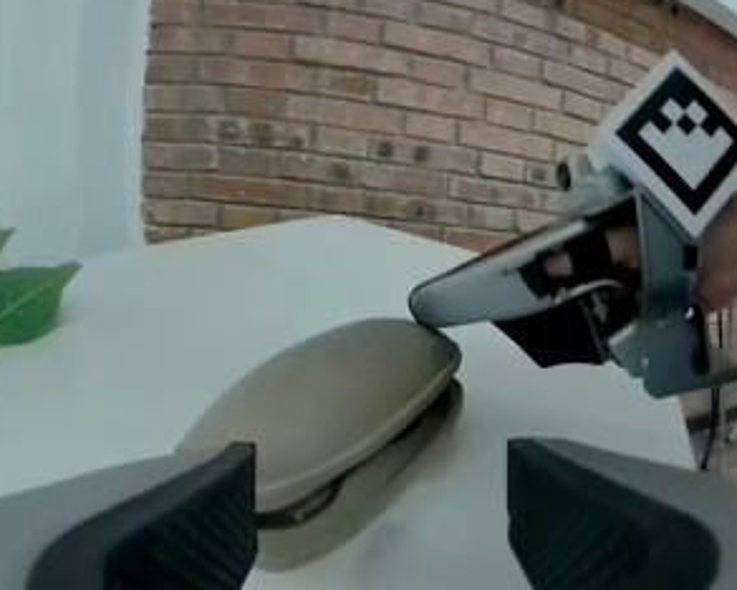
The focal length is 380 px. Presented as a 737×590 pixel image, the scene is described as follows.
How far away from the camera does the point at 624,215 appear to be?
0.147 m

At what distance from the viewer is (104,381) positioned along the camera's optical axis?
22.4cm

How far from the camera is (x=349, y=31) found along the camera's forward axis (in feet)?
2.136

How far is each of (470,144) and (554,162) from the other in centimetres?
22.0

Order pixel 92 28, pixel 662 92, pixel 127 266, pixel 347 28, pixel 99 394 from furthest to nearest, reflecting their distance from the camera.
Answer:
pixel 347 28 → pixel 92 28 → pixel 127 266 → pixel 99 394 → pixel 662 92

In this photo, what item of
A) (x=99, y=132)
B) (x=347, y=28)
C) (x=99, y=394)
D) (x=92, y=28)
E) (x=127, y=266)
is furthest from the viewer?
(x=347, y=28)

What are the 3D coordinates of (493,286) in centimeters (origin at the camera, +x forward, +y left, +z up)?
(18.1, -6.2, 0.4)

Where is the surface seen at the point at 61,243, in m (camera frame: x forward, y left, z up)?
(0.551, 0.525, 0.079)

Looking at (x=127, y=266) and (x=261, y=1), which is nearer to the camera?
(x=127, y=266)

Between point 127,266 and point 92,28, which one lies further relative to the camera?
point 92,28

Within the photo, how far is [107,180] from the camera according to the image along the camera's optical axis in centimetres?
61.1

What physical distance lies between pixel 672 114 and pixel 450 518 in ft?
0.710

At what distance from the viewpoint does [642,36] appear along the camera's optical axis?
0.697 metres

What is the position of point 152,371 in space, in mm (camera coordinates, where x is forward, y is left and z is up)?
(244, 149, -55)

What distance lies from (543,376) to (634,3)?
1.010 metres

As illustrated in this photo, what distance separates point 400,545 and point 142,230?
820 mm

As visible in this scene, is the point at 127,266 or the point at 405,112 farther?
the point at 405,112

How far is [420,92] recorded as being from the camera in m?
0.713

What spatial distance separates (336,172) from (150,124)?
40.1cm

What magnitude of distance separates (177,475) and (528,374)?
0.294 metres

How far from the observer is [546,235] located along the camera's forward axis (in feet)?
0.557

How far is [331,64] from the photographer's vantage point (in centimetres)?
67.3

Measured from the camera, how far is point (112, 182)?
629 millimetres
